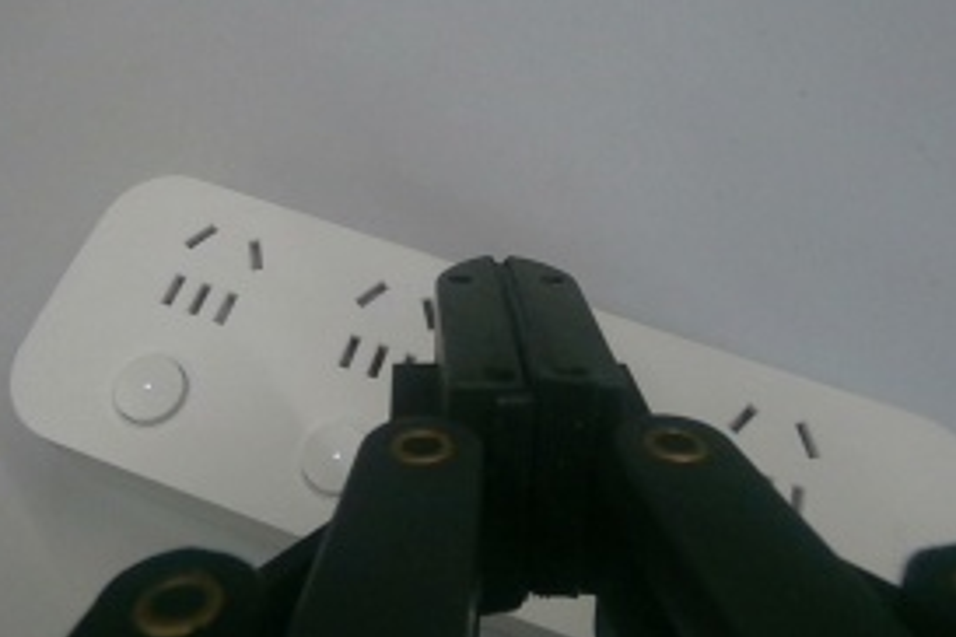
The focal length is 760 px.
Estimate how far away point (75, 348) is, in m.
0.163
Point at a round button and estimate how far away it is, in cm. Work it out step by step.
Position in the image: (152, 386)
Opposite edges: (113, 388), (187, 388)
Span in pixels = 187 − 113 = 74 px
Physical span ≈ 1.5 cm
Distance from the camera = focal length × physical span ÷ span in pixels = 760 × 1.5 ÷ 74 = 15.4 cm
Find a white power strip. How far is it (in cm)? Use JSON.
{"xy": [229, 323], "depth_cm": 16.7}
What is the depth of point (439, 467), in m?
0.064
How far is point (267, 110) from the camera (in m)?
0.231
